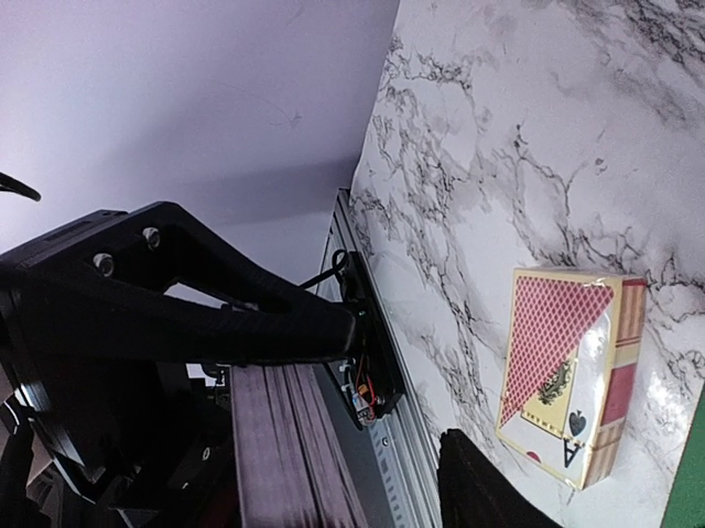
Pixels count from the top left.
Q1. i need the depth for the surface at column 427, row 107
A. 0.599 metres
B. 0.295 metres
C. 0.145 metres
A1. B. 0.295 metres

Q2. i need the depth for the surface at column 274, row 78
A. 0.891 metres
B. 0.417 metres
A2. B. 0.417 metres

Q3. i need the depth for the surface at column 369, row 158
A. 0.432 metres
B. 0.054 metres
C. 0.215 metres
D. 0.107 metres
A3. A. 0.432 metres

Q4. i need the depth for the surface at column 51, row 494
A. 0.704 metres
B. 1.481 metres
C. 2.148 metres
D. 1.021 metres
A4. C. 2.148 metres

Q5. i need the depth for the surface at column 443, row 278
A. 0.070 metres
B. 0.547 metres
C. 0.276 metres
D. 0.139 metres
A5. C. 0.276 metres

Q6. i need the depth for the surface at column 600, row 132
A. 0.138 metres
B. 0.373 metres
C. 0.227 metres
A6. A. 0.138 metres

